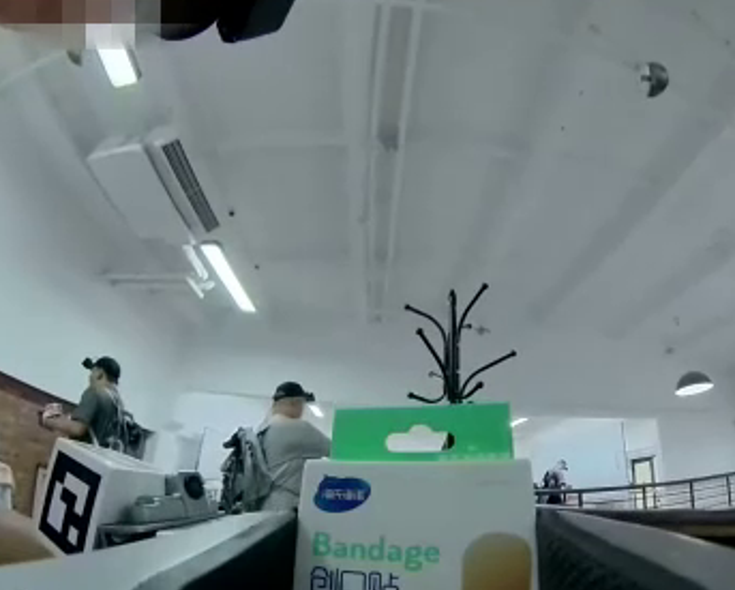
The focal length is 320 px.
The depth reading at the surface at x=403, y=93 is 2.3 meters.
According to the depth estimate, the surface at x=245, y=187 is 3.3 meters from the camera.
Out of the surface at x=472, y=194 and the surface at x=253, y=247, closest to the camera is the surface at x=472, y=194.
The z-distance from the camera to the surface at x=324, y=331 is 5.0 meters.
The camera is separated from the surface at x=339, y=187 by 3.3 meters.
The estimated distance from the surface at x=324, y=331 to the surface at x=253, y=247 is 1.7 meters.
